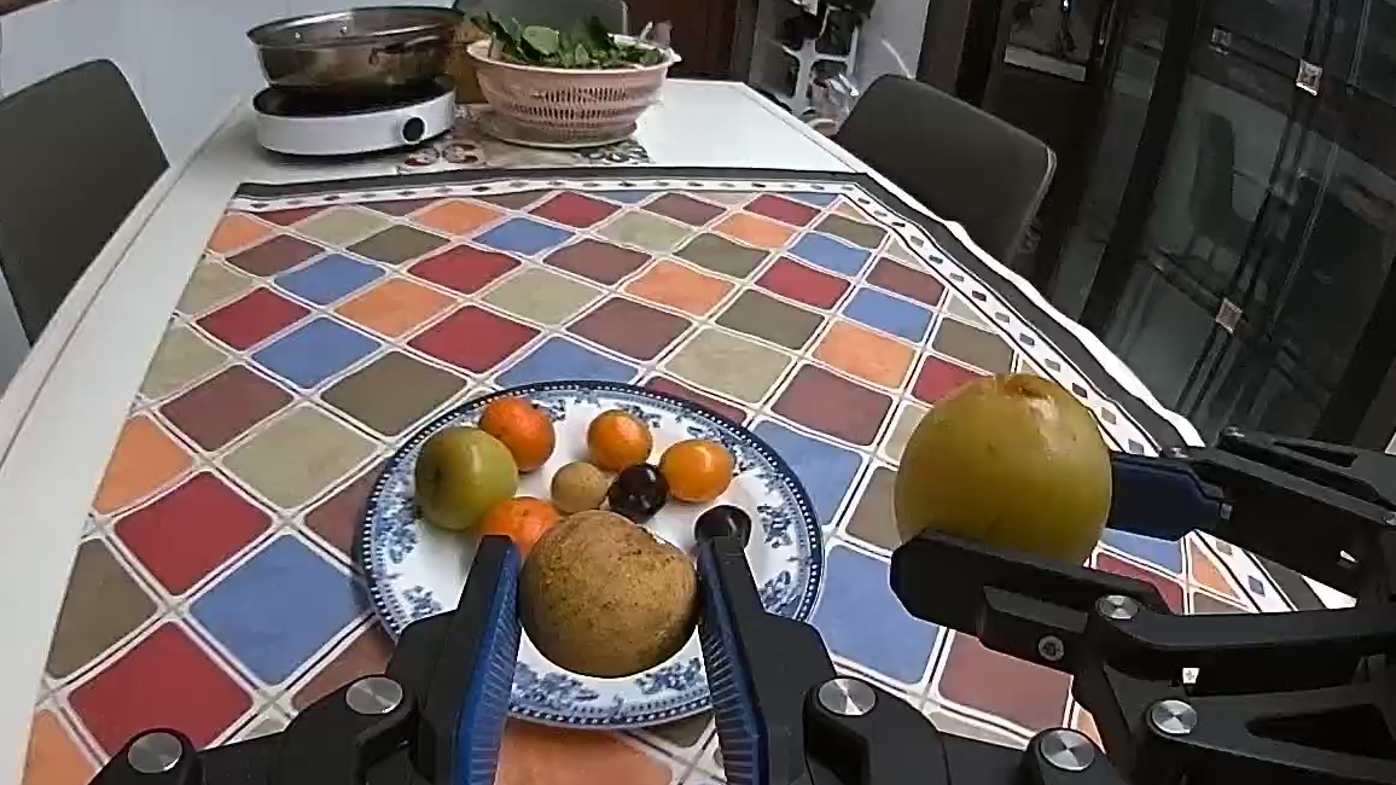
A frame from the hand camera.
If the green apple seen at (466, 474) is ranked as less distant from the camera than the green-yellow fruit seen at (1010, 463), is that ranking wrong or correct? Wrong
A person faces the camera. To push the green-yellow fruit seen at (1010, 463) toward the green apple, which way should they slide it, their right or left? Right
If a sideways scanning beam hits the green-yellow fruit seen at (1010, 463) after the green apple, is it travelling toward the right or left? Right
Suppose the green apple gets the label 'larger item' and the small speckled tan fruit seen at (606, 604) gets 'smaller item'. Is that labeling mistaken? No
